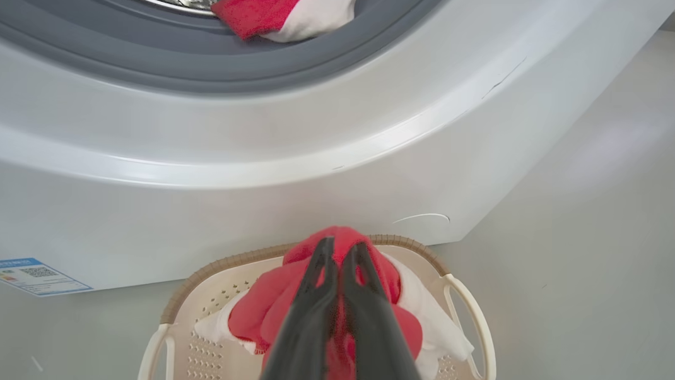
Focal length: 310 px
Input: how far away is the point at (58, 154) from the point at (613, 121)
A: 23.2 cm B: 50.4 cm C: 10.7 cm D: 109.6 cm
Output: D
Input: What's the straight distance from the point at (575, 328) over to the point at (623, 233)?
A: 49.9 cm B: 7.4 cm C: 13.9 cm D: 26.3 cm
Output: D
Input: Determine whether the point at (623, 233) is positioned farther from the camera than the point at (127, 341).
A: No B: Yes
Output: B
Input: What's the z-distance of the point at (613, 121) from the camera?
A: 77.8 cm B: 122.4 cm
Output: A
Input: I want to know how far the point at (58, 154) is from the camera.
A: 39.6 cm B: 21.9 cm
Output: B
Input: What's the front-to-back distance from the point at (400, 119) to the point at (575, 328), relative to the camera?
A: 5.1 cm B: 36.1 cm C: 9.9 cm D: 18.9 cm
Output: D
